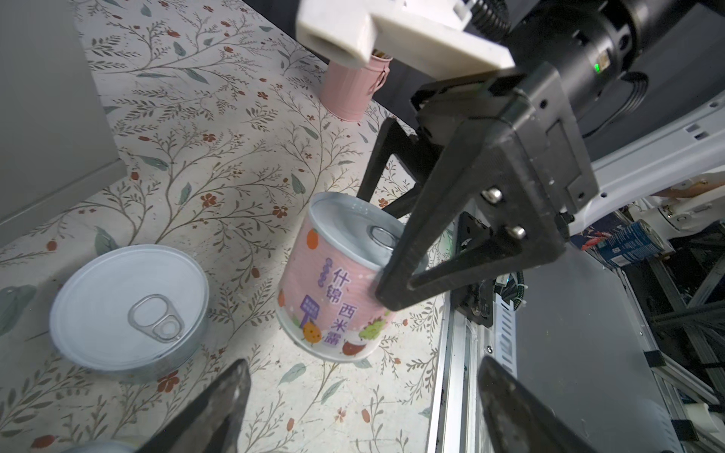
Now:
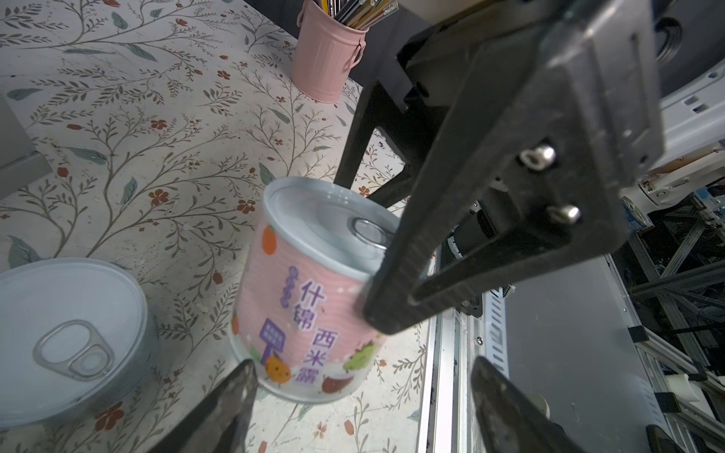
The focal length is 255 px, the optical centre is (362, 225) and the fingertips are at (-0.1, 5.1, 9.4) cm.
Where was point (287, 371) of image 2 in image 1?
[319, 334]
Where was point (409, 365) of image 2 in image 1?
[422, 365]
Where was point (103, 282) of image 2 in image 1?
[176, 265]
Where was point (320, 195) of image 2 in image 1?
[347, 206]
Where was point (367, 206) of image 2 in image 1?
[382, 217]
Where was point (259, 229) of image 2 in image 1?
[304, 229]
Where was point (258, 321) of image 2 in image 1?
[300, 296]
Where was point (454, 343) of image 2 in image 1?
[465, 350]
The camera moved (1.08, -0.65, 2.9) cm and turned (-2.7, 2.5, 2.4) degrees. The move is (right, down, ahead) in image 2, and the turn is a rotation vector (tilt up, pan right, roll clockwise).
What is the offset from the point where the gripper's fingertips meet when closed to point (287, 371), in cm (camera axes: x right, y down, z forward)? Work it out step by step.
Match in image 1: (319, 334)
Lens distortion: small
Without the rotation = (319, 334) rotated by (2.7, -2.5, -2.4) degrees = (313, 323)
Parallax in y = 323 - 371 = -48 px
Pixels from centre = 323 - 225 = 98 px
Depth = (focal length * move down - pixels from centre * move ahead) / parallax = (255 * (-0.65) - 98 * 2.9) / (-48) = (-165.75 - 284.2) / (-48) = -449.95 / (-48) = 9.4 cm
Right of the camera ≈ -2.8 cm
Down from the camera ≈ 5.0 cm
Offset = (right, down, depth) - fingertips = (-2.8, 5.0, 9.4) - (-0.1, 5.1, 9.4) = (-2.7, -0.1, 0.0) cm
Between the fingers? maybe
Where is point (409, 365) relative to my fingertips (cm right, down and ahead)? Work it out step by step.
Match in image 1: (422, 365)
Lens distortion: small
Without the rotation = (422, 365) rotated by (2.7, -2.5, -2.4) degrees = (414, 346)
Parallax in y = 346 - 365 = -19 px
Pixels from centre = 346 - 225 = 121 px
Depth = (focal length * move down - pixels from centre * move ahead) / parallax = (255 * (-0.65) - 121 * 2.9) / (-19) = (-165.75 - 350.9) / (-19) = -516.65 / (-19) = 27.2 cm
Right of the camera ≈ 5.0 cm
Down from the camera ≈ 13.9 cm
Offset = (right, down, depth) - fingertips = (5.0, 13.9, 27.2) - (-0.1, 5.1, 9.4) = (5.1, 8.8, 17.8) cm
Between the fingers? no
